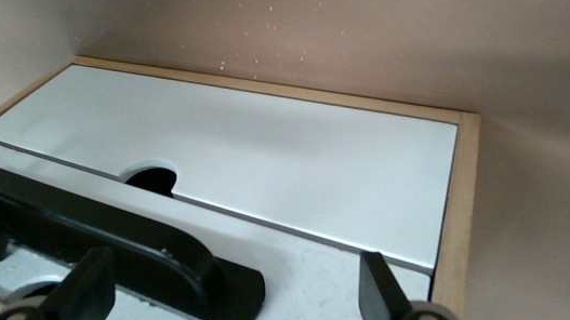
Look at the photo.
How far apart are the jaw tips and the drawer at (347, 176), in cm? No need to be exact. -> 9 cm.
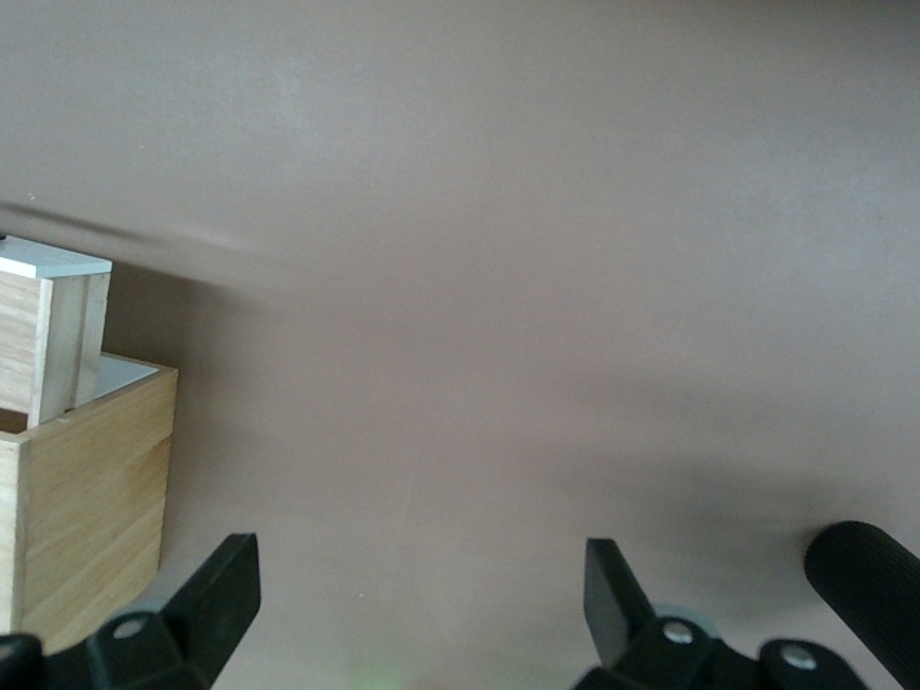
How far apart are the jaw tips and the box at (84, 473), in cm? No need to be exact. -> 44 cm.
